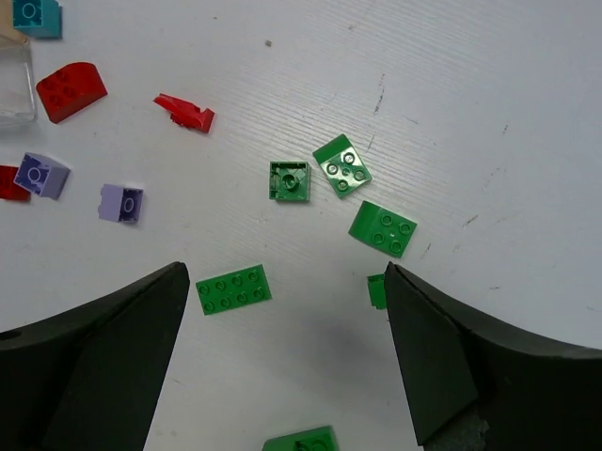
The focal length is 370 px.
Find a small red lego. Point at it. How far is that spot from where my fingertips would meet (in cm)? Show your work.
Where the fingertips would meet: pixel (285, 272), depth: about 14.9 cm
Small red lego: pixel (186, 115), depth: about 32.1 cm
Ahead = object depth - fingertip depth = 32.1 - 14.9 = 17.2 cm
Right of the fingertips: about -9.4 cm
Down from the fingertips: about -11.8 cm
Total distance = sqrt(ahead^2 + right^2 + down^2) = sqrt(17.2^2 + (-9.4)^2 + (-11.8)^2) = 22.9 cm
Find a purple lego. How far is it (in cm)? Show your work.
Position in the image: (42, 176)
Edge pixels: (34, 193), (49, 158)
Size in the image = sqrt((49 - 34)^2 + (193 - 158)^2) = 38 px
Actual size: about 3.6 cm
Depth = focal length * actual size / size in the image = 370 * 3.6 / 38 = 35.1 cm
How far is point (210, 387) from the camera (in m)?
0.349
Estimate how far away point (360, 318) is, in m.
0.325
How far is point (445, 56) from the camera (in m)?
0.306
